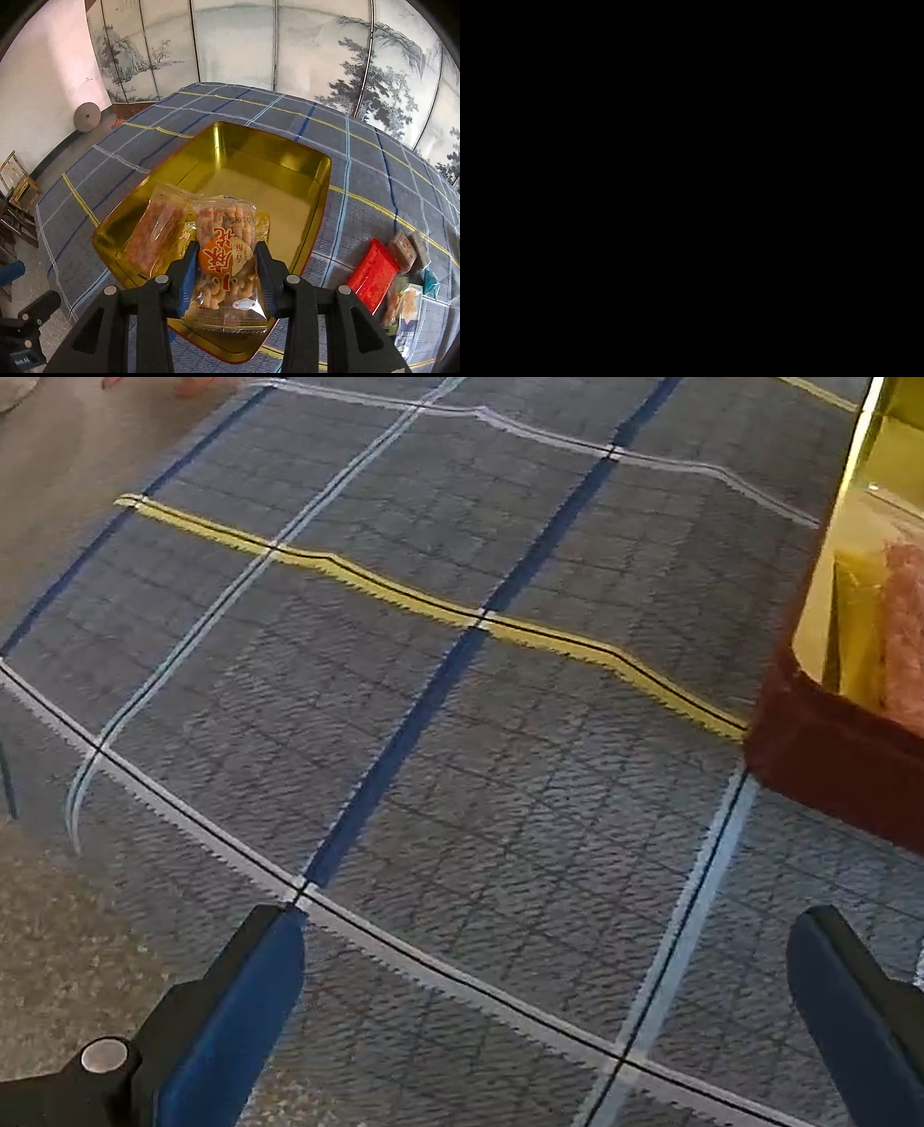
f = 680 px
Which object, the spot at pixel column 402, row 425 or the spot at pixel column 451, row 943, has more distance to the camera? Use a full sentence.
Between the spot at pixel column 402, row 425 and the spot at pixel column 451, row 943, the greater distance from the camera belongs to the spot at pixel column 402, row 425.
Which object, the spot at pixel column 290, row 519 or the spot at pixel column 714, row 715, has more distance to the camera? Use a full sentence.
Between the spot at pixel column 290, row 519 and the spot at pixel column 714, row 715, the greater distance from the camera belongs to the spot at pixel column 290, row 519.
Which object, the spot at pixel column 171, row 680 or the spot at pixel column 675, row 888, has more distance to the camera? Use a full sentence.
Between the spot at pixel column 171, row 680 and the spot at pixel column 675, row 888, the greater distance from the camera belongs to the spot at pixel column 171, row 680.
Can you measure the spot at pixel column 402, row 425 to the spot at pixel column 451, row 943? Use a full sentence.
The Euclidean distance from the spot at pixel column 402, row 425 to the spot at pixel column 451, row 943 measures 24.4 cm.
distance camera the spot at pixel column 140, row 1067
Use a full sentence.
Judging by eye, the spot at pixel column 140, row 1067 is 7.0 cm from the camera.
